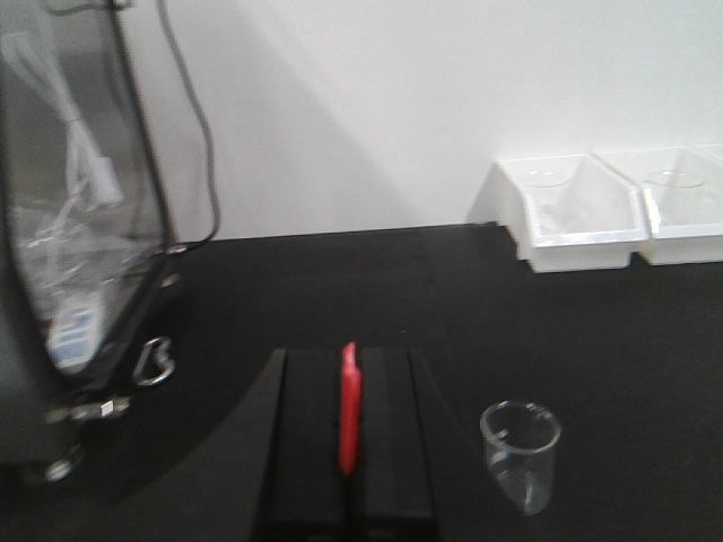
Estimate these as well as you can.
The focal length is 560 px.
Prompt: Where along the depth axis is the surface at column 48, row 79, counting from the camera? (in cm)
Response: I'd say 64.0 cm.

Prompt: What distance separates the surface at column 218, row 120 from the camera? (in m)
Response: Approximately 0.930 m.

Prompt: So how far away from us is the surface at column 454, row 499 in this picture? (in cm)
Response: Roughly 7.3 cm.

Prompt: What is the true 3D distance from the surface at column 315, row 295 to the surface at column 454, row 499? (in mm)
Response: About 736 mm apart.

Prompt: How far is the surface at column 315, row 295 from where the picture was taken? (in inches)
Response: Its depth is about 31.7 in.

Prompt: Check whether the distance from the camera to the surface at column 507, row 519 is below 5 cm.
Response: no

